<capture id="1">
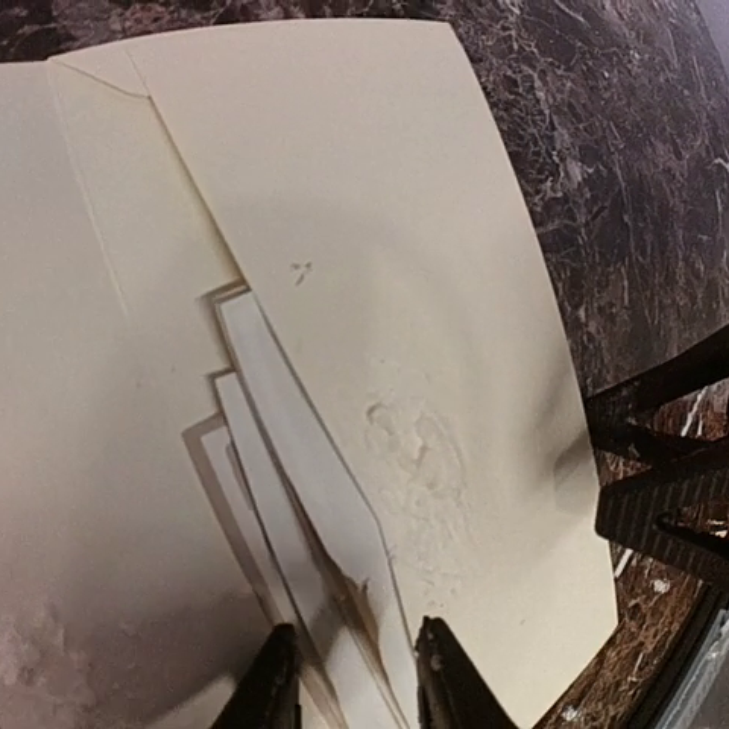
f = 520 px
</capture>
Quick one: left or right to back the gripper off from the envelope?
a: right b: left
a
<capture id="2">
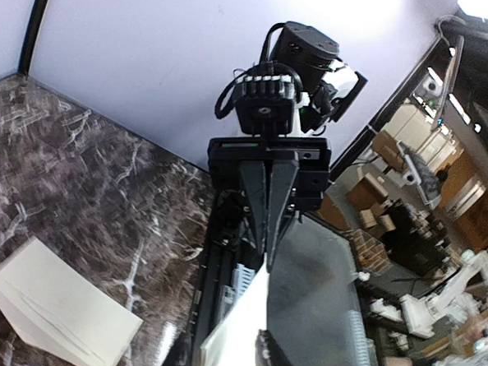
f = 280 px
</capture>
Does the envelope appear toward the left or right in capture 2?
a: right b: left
b
